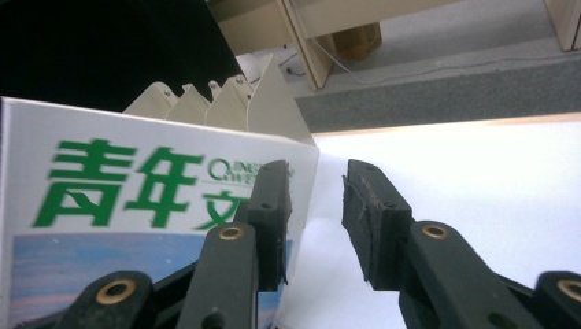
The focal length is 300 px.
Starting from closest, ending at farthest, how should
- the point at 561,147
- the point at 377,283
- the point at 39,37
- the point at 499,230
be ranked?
the point at 377,283 → the point at 499,230 → the point at 561,147 → the point at 39,37

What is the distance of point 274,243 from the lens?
0.07 m

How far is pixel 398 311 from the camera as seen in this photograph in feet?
0.89

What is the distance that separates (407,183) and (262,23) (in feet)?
5.05

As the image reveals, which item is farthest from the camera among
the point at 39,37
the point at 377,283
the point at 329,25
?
the point at 329,25

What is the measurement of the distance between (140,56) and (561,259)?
1472mm

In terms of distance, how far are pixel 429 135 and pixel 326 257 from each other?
0.21 metres

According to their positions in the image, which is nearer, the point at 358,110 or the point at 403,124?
the point at 403,124

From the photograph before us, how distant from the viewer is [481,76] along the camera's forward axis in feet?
4.58

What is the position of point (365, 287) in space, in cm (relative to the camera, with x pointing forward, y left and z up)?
(29.8, -7.5, -12.3)

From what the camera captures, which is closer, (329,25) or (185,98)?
(185,98)

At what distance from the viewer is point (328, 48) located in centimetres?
187.1

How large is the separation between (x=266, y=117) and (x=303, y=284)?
0.19 meters

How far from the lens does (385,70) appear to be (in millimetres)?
1720

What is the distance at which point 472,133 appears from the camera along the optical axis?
37.3 centimetres

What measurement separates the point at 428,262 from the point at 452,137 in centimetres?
37.2

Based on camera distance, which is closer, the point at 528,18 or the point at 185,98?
the point at 185,98

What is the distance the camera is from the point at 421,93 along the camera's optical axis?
4.824 ft

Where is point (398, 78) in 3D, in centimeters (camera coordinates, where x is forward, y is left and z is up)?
(162.3, -58.9, 47.1)

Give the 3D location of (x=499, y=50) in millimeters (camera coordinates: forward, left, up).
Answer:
(1469, -1041, 573)

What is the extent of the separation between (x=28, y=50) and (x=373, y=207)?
1.33 meters

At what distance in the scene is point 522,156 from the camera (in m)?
0.33

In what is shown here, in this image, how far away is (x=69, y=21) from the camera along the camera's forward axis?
1079 mm
